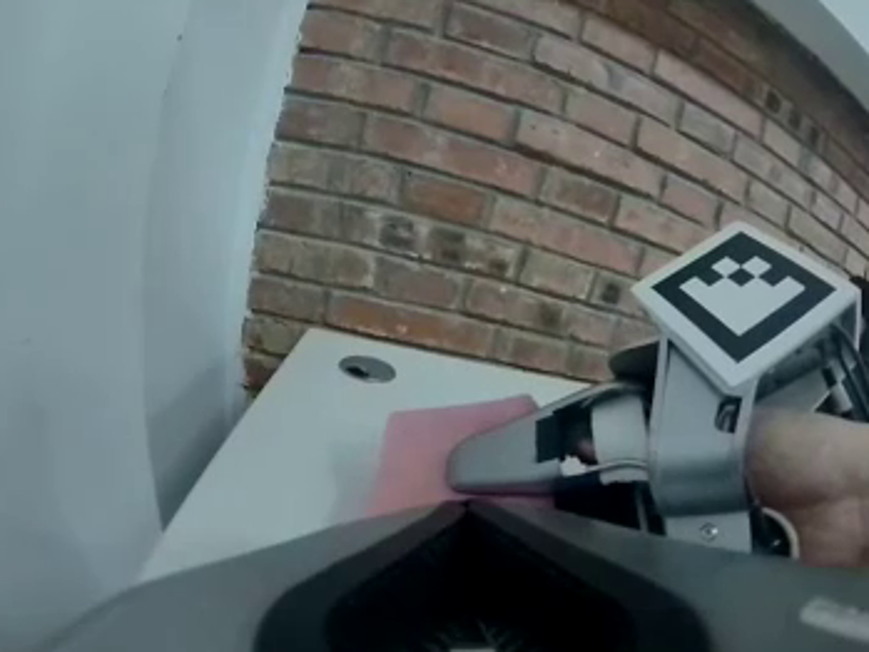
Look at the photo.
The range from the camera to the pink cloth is 20.9 centimetres.
